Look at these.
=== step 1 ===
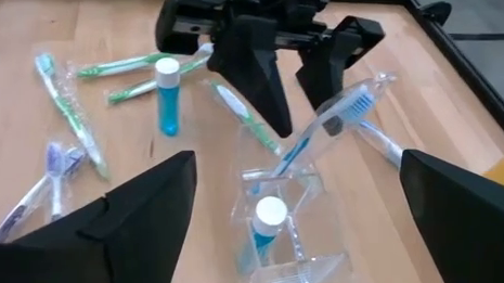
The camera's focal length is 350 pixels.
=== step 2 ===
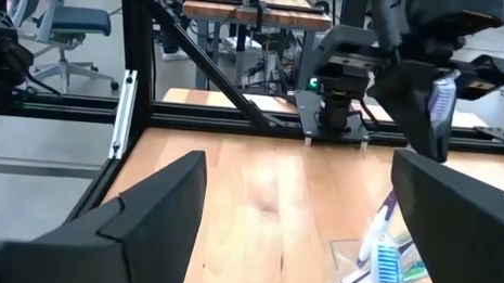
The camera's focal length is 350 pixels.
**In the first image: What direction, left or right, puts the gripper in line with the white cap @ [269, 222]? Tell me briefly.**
Left, as far as I can tell.

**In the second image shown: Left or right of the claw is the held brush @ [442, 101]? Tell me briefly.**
My answer: right.

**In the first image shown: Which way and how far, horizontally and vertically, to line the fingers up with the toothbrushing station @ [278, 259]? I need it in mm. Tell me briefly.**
4 mm left and 191 mm down.

